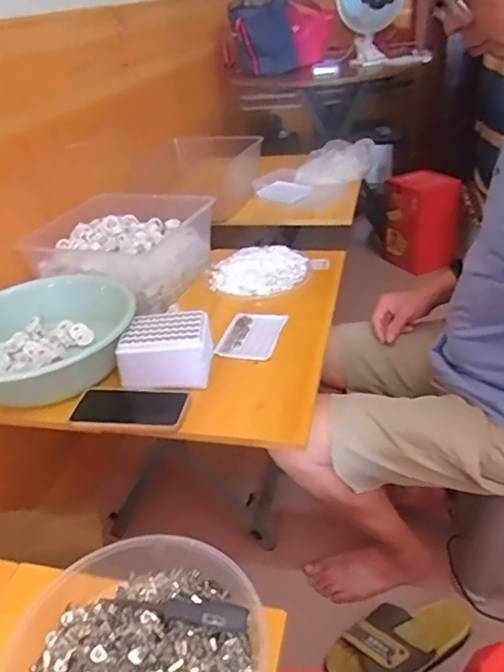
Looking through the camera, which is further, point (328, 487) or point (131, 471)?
point (131, 471)

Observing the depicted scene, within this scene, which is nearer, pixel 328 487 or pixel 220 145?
pixel 328 487

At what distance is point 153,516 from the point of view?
117.5cm

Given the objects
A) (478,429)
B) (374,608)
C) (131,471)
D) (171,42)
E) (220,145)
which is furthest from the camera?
(171,42)

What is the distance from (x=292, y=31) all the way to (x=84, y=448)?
1461 mm

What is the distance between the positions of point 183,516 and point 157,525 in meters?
0.060

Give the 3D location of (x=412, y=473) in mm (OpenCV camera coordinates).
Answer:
(242, 207, 814)

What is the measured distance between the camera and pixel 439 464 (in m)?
0.787

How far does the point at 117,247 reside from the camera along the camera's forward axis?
1053mm

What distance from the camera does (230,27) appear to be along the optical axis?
5.723ft

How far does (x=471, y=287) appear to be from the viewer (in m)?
0.786

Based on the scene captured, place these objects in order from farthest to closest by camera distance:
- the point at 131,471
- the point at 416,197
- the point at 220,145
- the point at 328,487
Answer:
1. the point at 416,197
2. the point at 220,145
3. the point at 131,471
4. the point at 328,487

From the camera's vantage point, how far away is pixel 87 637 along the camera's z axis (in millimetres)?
495

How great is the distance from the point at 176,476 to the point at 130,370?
432mm

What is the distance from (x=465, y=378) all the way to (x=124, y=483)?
0.721 m

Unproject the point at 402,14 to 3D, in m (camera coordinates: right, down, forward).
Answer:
(0.475, -1.014, 1.703)

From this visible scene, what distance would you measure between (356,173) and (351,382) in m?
0.693

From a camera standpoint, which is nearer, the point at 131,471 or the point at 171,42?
the point at 131,471

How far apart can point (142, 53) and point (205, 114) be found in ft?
1.060

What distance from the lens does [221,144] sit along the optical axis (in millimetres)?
1468

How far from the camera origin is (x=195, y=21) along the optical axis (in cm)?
170.9

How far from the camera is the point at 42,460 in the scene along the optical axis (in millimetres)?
1101

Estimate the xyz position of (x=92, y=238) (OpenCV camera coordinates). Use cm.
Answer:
(-31.4, -19.1, 106.0)
